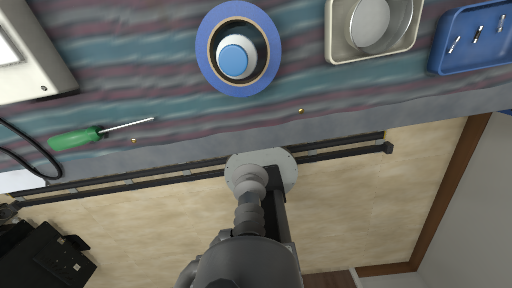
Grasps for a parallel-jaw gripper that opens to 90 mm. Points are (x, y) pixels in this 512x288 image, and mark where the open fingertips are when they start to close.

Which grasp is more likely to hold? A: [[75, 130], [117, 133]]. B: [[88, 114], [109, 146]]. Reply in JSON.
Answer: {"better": "B", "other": "finger_hits_object"}

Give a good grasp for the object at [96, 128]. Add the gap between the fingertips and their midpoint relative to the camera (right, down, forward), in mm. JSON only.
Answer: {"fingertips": [[81, 114], [110, 148]], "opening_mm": 68, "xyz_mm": [-272, -20, 309]}

